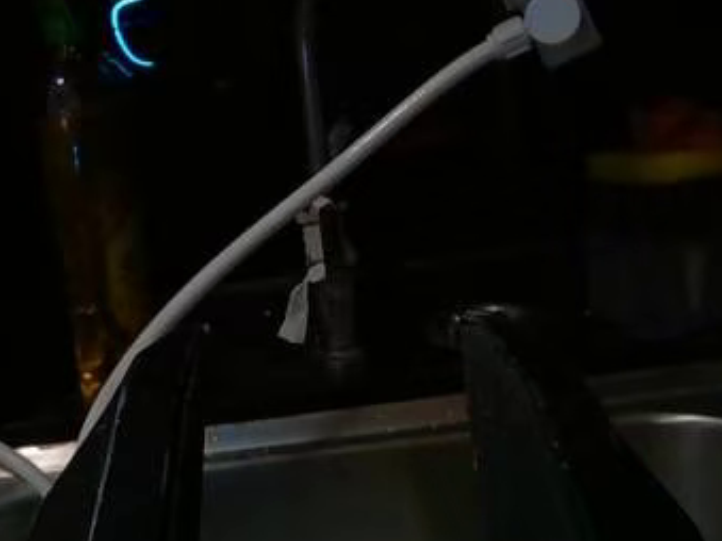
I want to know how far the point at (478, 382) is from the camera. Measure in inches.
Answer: 4.1 in
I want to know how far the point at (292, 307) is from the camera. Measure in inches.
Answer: 22.9 in
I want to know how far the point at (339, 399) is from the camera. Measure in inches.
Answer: 22.8 in
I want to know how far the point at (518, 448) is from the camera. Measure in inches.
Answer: 3.5 in
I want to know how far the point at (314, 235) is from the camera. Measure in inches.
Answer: 23.1 in
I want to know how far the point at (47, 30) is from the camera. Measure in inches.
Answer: 21.2 in
